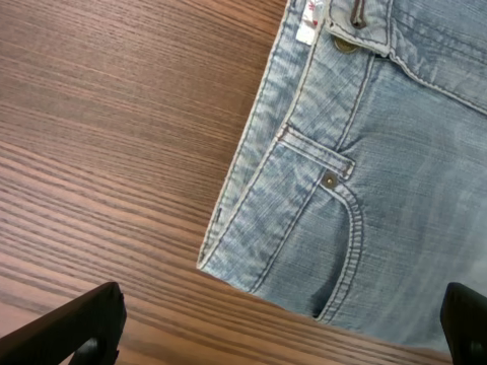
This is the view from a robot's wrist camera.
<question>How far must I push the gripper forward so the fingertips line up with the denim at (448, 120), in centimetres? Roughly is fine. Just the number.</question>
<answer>15</answer>
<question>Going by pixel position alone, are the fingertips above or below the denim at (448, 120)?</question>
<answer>below</answer>
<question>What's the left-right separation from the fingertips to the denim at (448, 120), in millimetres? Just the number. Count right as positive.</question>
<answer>110</answer>
